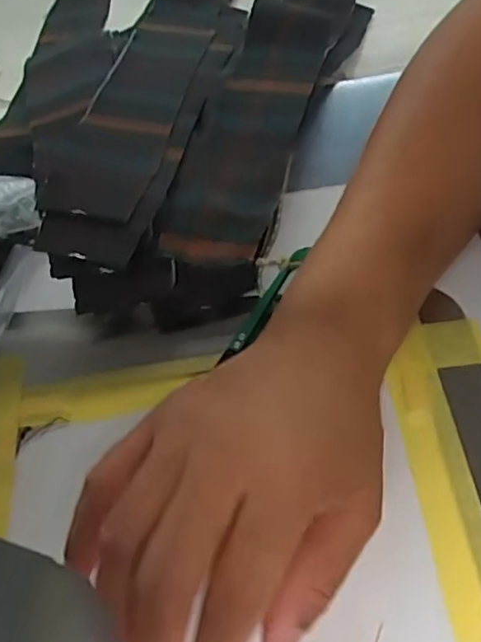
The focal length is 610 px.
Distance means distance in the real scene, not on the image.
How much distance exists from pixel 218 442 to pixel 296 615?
6.1 cm

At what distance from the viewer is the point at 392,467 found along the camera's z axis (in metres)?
0.276

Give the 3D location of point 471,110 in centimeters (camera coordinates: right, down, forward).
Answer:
(11.4, -10.4, 29.5)

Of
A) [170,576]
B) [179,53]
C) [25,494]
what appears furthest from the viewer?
[179,53]

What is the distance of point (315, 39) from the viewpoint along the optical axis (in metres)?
0.410

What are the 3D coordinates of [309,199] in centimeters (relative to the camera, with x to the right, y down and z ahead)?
(4.1, -7.3, 36.2)

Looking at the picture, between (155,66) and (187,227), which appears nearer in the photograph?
(187,227)

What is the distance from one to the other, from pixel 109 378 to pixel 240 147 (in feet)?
0.510

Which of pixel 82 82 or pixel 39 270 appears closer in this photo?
pixel 39 270

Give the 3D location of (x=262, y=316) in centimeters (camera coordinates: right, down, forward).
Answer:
(1.1, -0.2, 31.4)

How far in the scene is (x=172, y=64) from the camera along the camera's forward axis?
432 mm

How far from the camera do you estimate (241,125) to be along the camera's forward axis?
0.370 metres

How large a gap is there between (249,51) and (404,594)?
1.122ft

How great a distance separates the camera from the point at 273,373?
22.9 centimetres

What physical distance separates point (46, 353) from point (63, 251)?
57mm

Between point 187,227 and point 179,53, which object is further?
point 179,53

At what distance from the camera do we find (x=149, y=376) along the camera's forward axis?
0.309 meters

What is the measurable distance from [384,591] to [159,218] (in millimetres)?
212

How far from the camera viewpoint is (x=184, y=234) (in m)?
0.329

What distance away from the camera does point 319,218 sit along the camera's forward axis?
36.0 cm

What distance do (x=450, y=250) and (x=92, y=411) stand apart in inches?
7.63

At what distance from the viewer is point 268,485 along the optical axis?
19.9 centimetres

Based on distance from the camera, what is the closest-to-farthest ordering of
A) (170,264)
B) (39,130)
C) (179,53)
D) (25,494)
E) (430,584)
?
(430,584)
(25,494)
(170,264)
(39,130)
(179,53)
